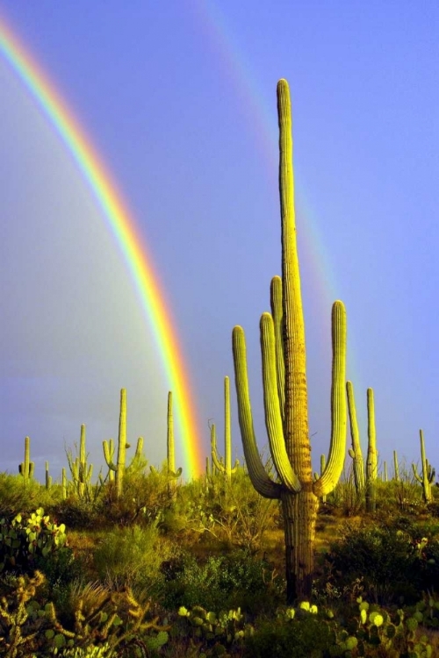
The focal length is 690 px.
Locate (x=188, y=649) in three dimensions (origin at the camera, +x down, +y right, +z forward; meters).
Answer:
(3.38, -0.33, 7.23)

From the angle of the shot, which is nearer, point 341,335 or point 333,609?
point 333,609

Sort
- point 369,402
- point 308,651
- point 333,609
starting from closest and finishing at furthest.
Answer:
point 308,651 < point 333,609 < point 369,402

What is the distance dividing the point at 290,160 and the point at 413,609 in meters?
7.29

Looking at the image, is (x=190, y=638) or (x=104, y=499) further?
(x=104, y=499)

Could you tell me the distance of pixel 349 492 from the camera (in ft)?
65.4

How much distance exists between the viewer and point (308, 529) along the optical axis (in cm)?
1012

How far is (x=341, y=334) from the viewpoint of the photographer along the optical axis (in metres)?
11.3

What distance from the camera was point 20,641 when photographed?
6152 mm

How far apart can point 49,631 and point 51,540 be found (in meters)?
4.95

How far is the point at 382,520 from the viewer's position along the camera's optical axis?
1831 centimetres

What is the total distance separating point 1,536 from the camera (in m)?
11.4

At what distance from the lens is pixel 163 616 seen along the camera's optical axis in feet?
29.2

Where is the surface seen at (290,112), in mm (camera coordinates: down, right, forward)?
(-3840, 1254, 12188)

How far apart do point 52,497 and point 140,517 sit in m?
8.29

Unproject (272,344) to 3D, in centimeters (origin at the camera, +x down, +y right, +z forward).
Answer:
(25, 85, 1105)

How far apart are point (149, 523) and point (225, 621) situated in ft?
30.2

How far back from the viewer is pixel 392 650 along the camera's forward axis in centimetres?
712

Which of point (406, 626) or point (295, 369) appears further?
point (295, 369)

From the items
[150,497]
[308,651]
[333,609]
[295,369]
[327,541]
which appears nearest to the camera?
[308,651]

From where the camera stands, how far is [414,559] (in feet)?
38.5

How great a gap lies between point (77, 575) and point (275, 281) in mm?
5825

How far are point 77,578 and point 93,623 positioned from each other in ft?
9.36
